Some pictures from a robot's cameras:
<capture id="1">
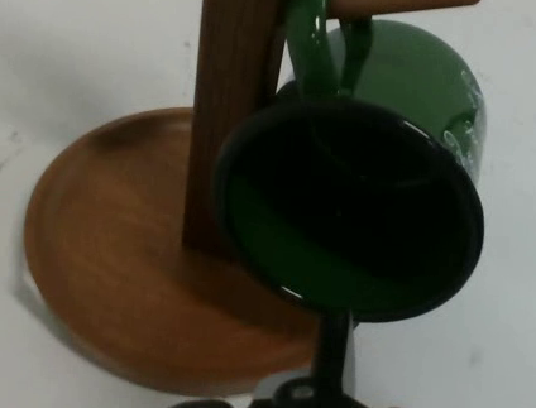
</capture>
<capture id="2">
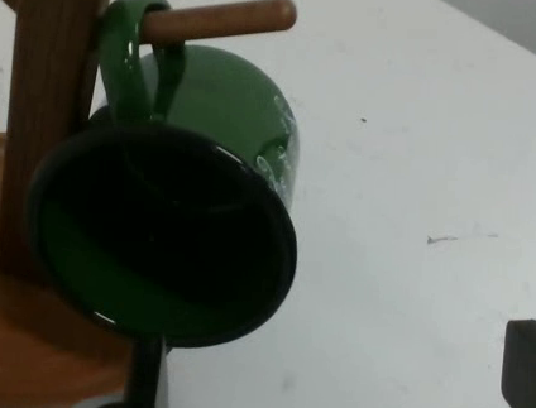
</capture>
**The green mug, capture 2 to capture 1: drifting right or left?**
right

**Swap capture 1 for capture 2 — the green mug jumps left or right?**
left

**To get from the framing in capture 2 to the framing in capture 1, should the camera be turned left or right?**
left

